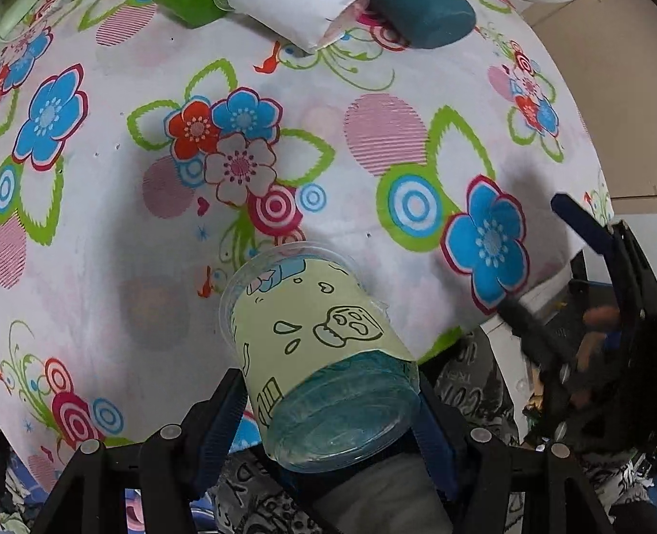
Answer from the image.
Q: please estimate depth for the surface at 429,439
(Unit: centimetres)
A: Roughly 7.9 centimetres.
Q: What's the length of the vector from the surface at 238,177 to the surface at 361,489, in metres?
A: Roughly 0.388 metres.
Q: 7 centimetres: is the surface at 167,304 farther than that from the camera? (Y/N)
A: Y.
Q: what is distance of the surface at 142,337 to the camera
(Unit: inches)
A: Roughly 5.9 inches.
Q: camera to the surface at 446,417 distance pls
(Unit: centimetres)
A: Roughly 7.9 centimetres.
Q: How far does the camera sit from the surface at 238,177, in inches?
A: Roughly 6.1 inches.
